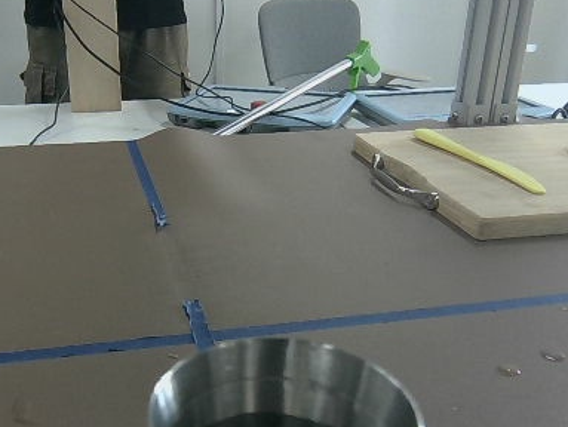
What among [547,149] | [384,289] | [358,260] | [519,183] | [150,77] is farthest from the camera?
[150,77]

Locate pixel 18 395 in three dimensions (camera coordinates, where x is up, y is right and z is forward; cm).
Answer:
(-8.4, -12.2, 30.5)

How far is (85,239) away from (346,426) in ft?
1.089

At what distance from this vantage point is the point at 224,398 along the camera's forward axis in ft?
0.602

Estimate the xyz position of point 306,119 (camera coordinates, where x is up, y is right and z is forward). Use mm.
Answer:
(151, 35, 1133)

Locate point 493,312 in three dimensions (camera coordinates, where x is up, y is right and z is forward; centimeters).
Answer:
(-5.6, 11.8, 40.3)

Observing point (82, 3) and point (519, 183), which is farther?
point (82, 3)

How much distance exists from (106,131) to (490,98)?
2.089 ft

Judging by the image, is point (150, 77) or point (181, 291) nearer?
point (181, 291)

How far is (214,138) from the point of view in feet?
2.397

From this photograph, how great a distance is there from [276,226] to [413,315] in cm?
14.6

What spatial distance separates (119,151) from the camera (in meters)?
0.675

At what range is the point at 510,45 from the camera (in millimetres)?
773

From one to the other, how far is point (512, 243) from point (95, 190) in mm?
325

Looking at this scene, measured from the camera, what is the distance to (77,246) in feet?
1.512

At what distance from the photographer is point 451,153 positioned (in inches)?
25.14

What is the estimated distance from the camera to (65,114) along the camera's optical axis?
4.115 ft

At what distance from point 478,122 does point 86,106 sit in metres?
0.756

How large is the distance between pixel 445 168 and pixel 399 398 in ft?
1.462

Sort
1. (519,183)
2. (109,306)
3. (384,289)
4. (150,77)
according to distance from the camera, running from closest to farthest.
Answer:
(109,306) < (384,289) < (519,183) < (150,77)

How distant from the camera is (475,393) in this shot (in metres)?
0.328

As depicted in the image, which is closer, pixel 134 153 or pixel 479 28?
pixel 134 153

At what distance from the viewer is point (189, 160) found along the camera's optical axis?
65.6 centimetres
